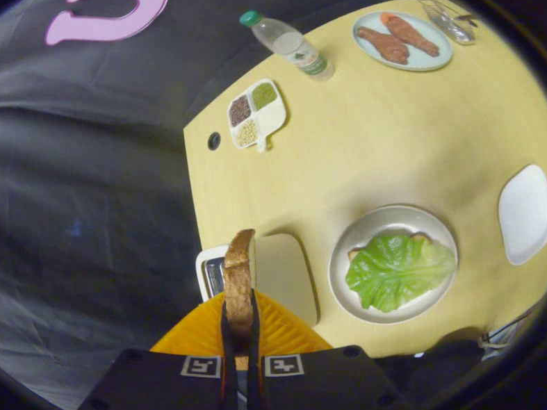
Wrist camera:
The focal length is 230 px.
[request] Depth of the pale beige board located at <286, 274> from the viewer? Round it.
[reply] Its depth is about 35 centimeters.
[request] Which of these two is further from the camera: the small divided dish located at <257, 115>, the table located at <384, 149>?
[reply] I'd go with the small divided dish.
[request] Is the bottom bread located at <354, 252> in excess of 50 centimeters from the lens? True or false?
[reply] False
